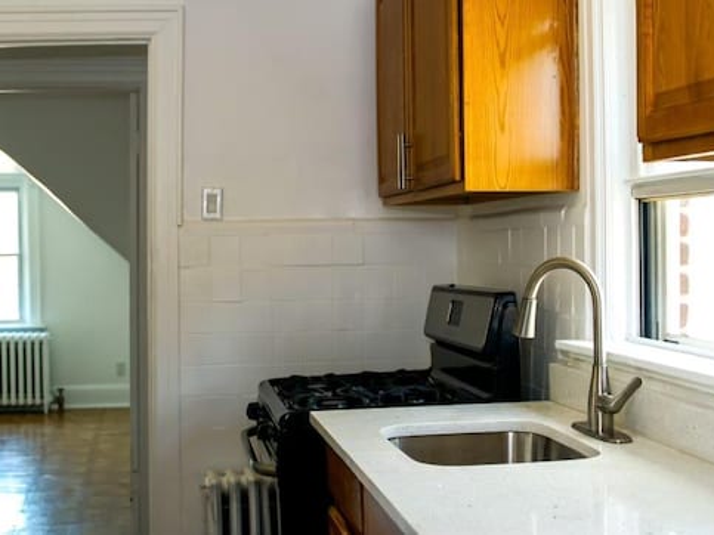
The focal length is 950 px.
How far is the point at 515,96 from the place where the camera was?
7.22 ft

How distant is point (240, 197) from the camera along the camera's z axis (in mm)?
3034

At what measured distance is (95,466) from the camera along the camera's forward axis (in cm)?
589

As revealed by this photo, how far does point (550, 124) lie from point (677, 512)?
3.64ft

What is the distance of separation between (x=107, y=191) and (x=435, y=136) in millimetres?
2936

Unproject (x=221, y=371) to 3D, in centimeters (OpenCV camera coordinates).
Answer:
(-43, 33, 302)

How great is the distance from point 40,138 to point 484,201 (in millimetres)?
2970

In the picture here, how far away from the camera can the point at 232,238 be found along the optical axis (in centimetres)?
303

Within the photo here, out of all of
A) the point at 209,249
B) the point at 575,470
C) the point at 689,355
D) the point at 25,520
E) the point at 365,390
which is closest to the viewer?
the point at 575,470

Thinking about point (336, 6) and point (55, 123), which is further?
point (55, 123)

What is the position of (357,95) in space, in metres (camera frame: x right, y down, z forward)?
(0.00, -0.56, 3.08)

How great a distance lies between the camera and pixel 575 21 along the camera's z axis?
7.30ft

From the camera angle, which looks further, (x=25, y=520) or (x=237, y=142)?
(x=25, y=520)

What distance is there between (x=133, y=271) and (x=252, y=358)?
1.17m

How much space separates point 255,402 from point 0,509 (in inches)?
106

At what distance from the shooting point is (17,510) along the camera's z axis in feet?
16.0

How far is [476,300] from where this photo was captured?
2.47 metres

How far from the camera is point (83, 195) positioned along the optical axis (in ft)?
16.3

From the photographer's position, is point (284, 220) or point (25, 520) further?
point (25, 520)

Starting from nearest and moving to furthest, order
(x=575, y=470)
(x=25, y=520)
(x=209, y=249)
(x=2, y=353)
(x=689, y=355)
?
(x=575, y=470), (x=689, y=355), (x=209, y=249), (x=25, y=520), (x=2, y=353)

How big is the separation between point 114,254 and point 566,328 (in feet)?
20.5

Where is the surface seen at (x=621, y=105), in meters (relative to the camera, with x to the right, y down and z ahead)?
(0.59, -0.36, 2.12)

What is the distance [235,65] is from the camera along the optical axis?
3.02 meters
